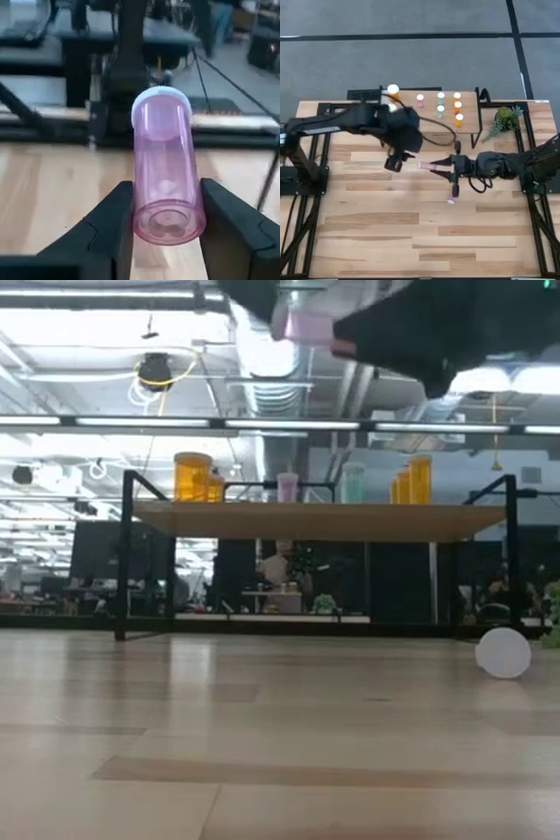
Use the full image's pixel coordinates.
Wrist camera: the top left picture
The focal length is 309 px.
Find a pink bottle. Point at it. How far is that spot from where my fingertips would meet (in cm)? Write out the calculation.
Where the fingertips would meet: at (162, 193), depth: about 10.9 cm
Pink bottle: at (163, 174), depth: about 10.0 cm
Ahead = object depth - fingertip depth = 10.0 - 10.9 = -0.9 cm
Right of the fingertips: about -0.1 cm
Down from the fingertips: about -0.8 cm
Total distance = sqrt(ahead^2 + right^2 + down^2) = sqrt((-0.9)^2 + (-0.1)^2 + (-0.8)^2) = 1.2 cm
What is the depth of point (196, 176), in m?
0.103
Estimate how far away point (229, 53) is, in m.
5.096
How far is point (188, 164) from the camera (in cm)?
10.4
